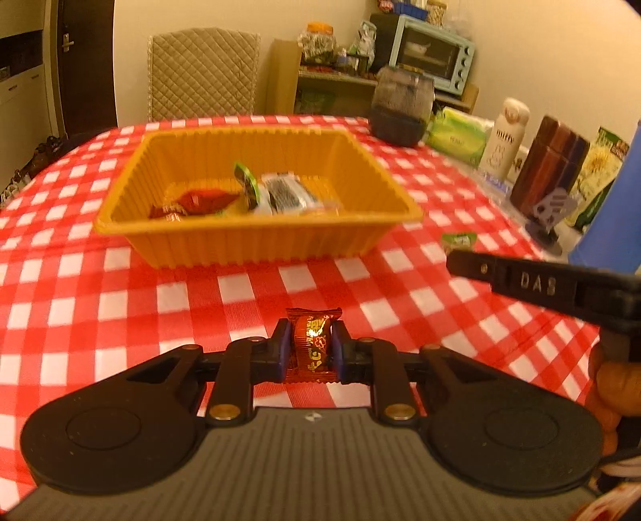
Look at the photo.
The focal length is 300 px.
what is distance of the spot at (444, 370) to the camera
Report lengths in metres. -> Approx. 0.077 metres.
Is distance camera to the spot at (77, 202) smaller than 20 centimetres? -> No.
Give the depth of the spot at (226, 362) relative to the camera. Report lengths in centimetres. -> Approx. 8.3 centimetres.
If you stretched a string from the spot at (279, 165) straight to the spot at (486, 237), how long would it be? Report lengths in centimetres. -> Approx. 30.5 centimetres.
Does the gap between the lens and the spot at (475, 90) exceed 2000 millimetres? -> No.
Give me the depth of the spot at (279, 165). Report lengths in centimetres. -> Approx. 38.7 centimetres.
